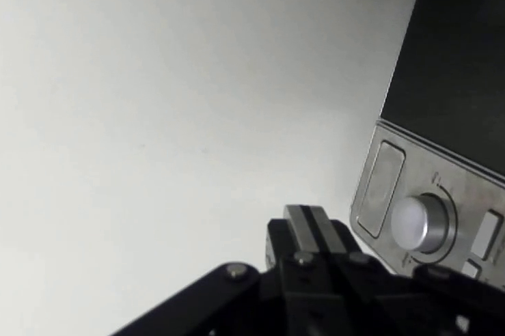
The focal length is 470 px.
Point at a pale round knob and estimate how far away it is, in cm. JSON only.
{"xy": [419, 224], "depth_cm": 24.8}
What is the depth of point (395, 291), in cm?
11.5
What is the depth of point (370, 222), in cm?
30.9
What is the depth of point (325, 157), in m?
0.326
